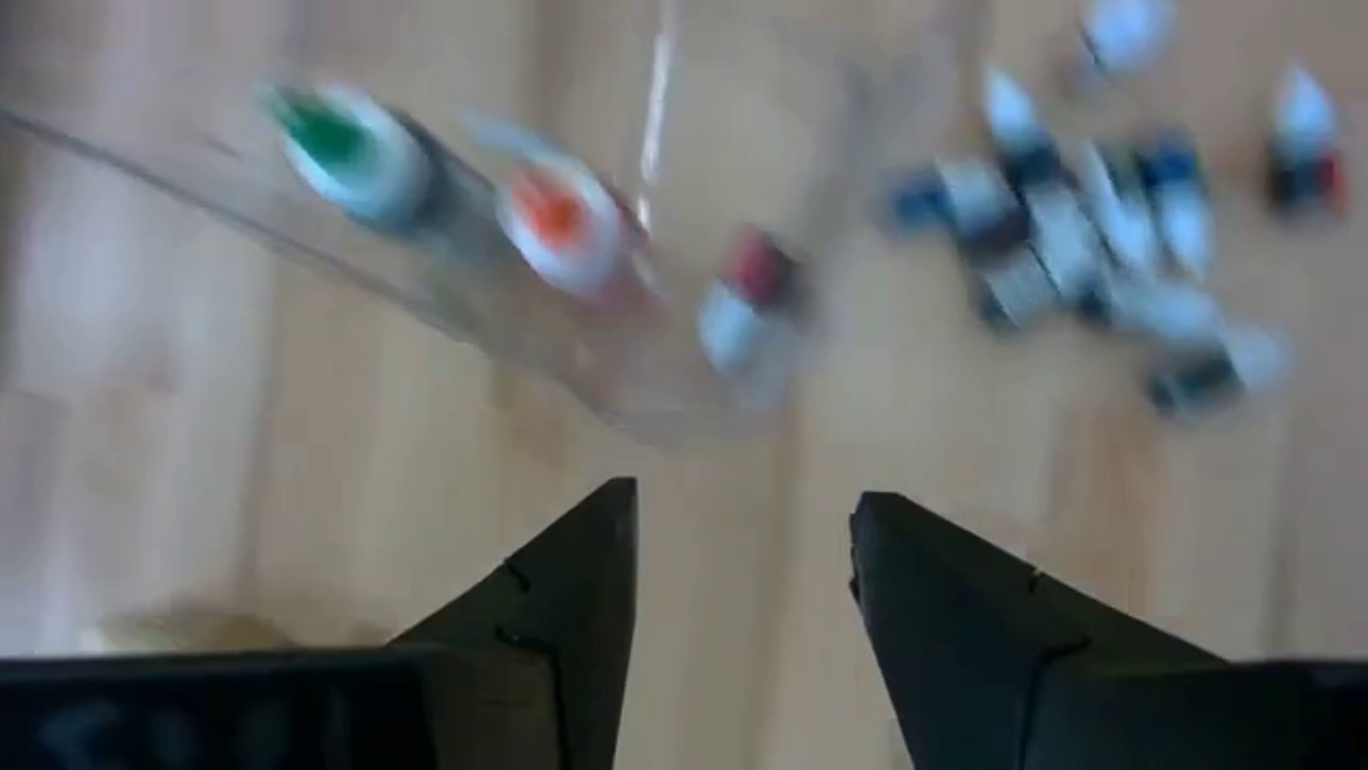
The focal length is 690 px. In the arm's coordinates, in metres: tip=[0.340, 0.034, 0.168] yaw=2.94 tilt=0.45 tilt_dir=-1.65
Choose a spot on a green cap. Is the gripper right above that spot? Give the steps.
Green cap: pixel (321, 127)
Spot straight below the gripper: (742, 481)
Gap right in the picture ≈ -0.103 m
Gap up in the picture ≈ 0.088 m
Picture right, in the arm's axes = (cos(yaw), sin(yaw)) = (cos(2.94), sin(2.94)) = (-0.980, 0.200)
Picture up, in the arm's axes = (-sin(yaw), cos(yaw)) = (-0.200, -0.980)
Move = gap right × picture right + gap up × picture up = -0.103 × (-0.980, 0.200) + 0.088 × (-0.200, -0.980) = (0.083, -0.107) m
New position = tip + move = (0.340, 0.034) + (0.083, -0.107) = (0.423, -0.073) m
Distance to move = √(0.083² + (-0.107)²) = 0.135 m
Lined up (within 0.02 m)? 0.135 ≥ 0.02, so no
